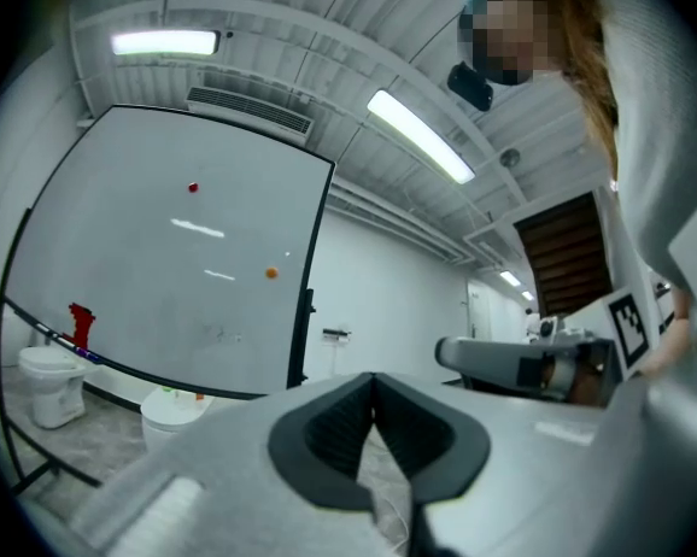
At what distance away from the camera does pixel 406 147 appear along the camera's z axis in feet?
4.469

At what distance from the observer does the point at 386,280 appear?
2284mm

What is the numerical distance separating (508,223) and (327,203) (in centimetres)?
246.4

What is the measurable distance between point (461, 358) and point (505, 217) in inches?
107.64

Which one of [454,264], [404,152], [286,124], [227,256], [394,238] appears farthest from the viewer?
[454,264]

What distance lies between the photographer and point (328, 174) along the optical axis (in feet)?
2.208

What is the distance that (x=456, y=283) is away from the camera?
3.035m

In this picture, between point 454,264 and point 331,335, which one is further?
point 454,264

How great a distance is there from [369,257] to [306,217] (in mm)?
1709

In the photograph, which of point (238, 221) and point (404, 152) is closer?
point (238, 221)

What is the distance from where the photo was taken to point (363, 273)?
2.150 m

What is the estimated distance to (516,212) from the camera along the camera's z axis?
1.695 m

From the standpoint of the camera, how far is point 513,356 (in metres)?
0.081

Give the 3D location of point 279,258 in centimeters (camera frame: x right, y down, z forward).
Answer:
(-20.2, -5.8, 51.3)

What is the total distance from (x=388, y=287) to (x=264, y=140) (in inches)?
79.02

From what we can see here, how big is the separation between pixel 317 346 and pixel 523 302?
5592mm

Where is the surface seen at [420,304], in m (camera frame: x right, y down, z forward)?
(1.031, 0.373, 2.470)

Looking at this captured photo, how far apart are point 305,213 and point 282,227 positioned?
0.095 m

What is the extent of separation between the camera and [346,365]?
1783 mm

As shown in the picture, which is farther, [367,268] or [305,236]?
[367,268]

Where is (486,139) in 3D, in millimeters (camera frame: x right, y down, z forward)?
(1160, -1222, 1086)

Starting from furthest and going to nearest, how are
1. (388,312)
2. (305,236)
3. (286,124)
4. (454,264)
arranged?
(454,264) > (388,312) > (286,124) > (305,236)

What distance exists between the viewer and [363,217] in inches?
86.36
